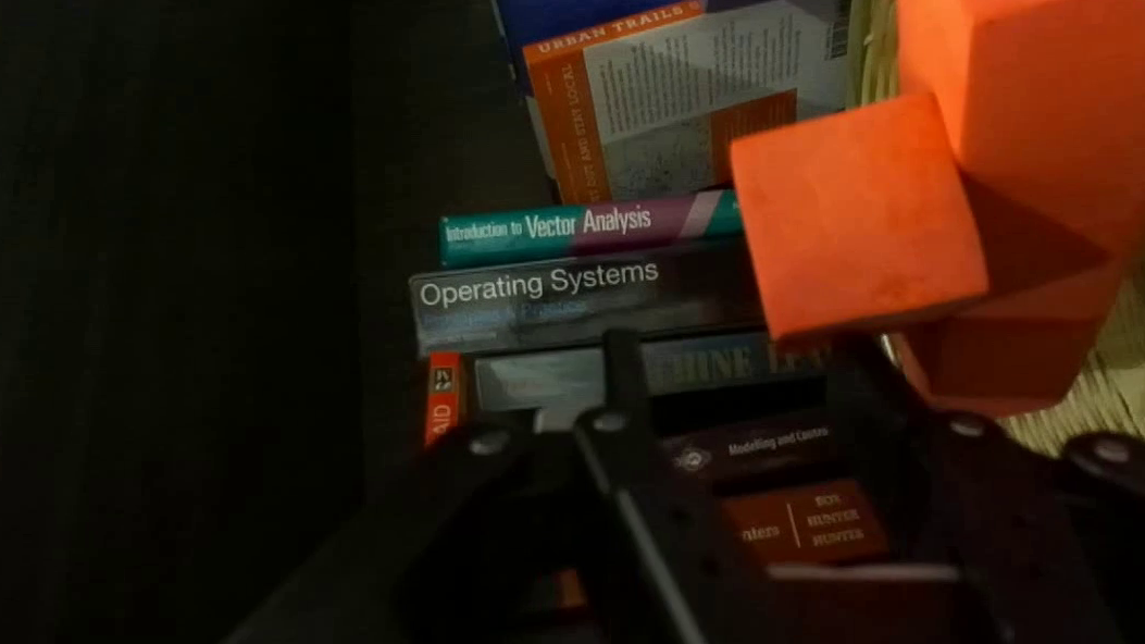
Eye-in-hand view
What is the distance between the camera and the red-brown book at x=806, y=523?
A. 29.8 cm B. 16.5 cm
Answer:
A
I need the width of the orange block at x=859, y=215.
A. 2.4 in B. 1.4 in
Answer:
B
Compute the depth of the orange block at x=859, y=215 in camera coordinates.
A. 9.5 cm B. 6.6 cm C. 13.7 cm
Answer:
C
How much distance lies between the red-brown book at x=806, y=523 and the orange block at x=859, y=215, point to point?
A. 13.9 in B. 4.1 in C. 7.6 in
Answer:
C
